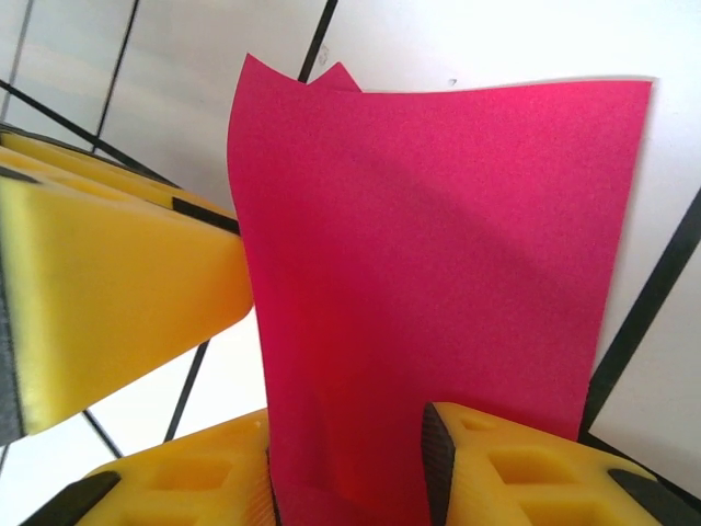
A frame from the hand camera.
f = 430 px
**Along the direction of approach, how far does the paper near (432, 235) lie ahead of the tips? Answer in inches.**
The paper near (432, 235): 0.9 in.

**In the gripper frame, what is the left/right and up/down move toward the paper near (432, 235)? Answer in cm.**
Go 1.6 cm to the right and 3.5 cm up.

